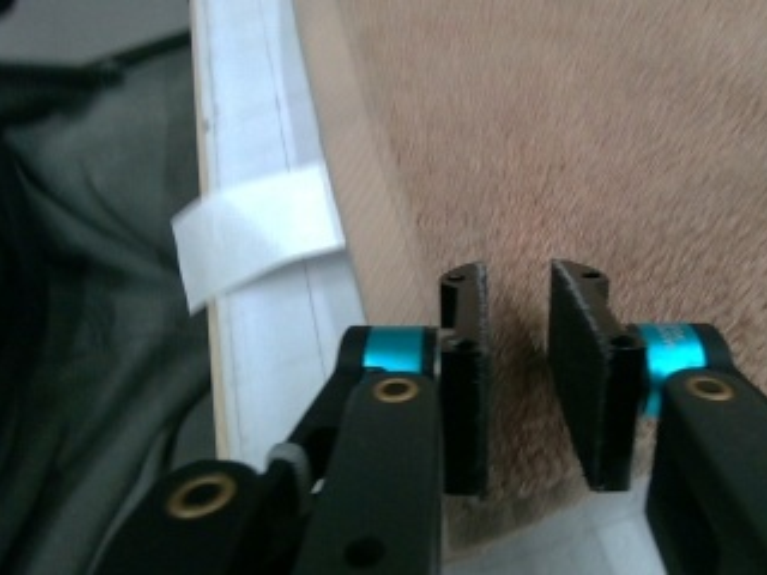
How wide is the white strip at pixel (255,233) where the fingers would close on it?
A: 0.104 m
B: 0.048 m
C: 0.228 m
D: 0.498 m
B
